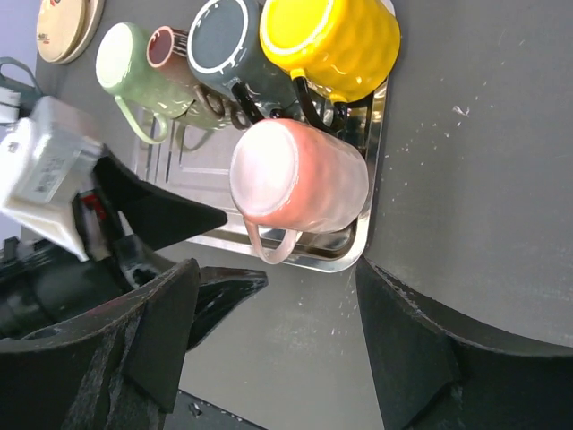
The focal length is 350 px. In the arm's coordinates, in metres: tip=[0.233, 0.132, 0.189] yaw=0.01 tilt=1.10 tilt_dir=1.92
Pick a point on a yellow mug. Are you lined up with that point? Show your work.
Yellow mug: at (335, 44)
Going straight down, the gripper lands at: (394, 264)
Offset right in the image ≈ -0.011 m
Offset up in the image ≈ 0.156 m
Image right, in the arm's axes = (cos(yaw), sin(yaw)) = (cos(0.01), sin(0.01)) = (1.000, 0.010)
Image up, in the arm's axes = (-sin(yaw), cos(yaw)) = (-0.010, 1.000)
Move = offset right · image right + offset up · image up = -0.011 · (1.000, 0.010) + 0.156 · (-0.010, 1.000) = (-0.013, 0.156) m
Goal = tip + move = (0.233, 0.132) + (-0.013, 0.156) = (0.220, 0.288) m
Distance to move = √((-0.013)² + 0.156²) = 0.157 m
Lined up (within 0.02 m)? 0.157 ≥ 0.02, so no
